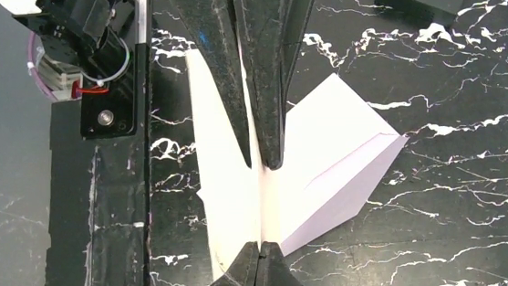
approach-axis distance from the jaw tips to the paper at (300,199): 21.0 cm
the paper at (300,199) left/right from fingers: right: 3.3 cm
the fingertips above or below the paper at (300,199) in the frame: below
